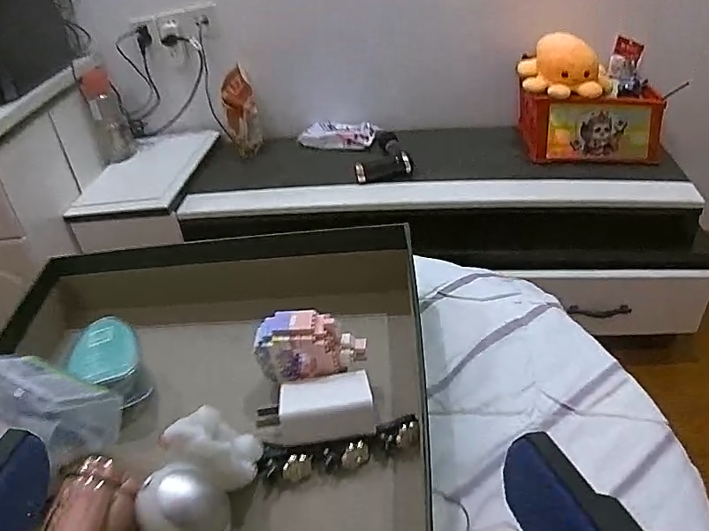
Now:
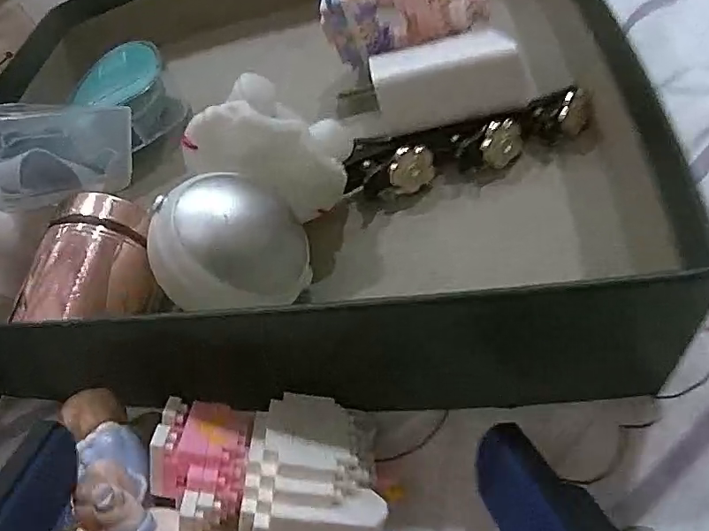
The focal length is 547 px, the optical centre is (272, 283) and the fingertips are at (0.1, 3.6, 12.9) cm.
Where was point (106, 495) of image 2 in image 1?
out of view
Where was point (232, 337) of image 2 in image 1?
out of view
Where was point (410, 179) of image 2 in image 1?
[295, 474]
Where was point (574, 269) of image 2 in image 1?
out of view
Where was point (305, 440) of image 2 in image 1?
out of view
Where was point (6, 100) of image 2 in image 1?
[16, 340]
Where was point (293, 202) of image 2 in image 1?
[223, 489]
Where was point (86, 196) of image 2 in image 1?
[92, 460]
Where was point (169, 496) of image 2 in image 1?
out of view
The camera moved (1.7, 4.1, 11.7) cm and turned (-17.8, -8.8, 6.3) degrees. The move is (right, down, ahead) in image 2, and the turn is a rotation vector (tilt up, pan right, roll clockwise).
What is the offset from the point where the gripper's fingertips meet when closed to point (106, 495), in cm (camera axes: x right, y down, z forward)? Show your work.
In image 1: out of view, so can't triangulate
Depth by eye ≈ 11.0 cm
Right of the camera ≈ -3.7 cm
Down from the camera ≈ 4.7 cm
Offset = (right, down, depth) - fingertips = (-3.7, 4.7, 11.0) - (0.1, 3.6, 12.9) = (-3.8, 1.1, -1.9) cm
Between the fingers? maybe
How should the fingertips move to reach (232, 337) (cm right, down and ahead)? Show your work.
In image 1: out of view, so can't triangulate
Depth by eye ≈ 11.1 cm
Right of the camera = (x - centre x) * depth / focal length = (232 - 272) * 11.1 / 547 = -0.8 cm
Down from the camera = (y - centre y) * depth / focal length = (337 - 283) * 11.1 / 547 = 1.1 cm
Offset = (right, down, depth) - fingertips = (-0.8, 1.1, 11.1) - (0.1, 3.6, 12.9) = (-0.9, -2.5, -1.8) cm
Between the fingers? no
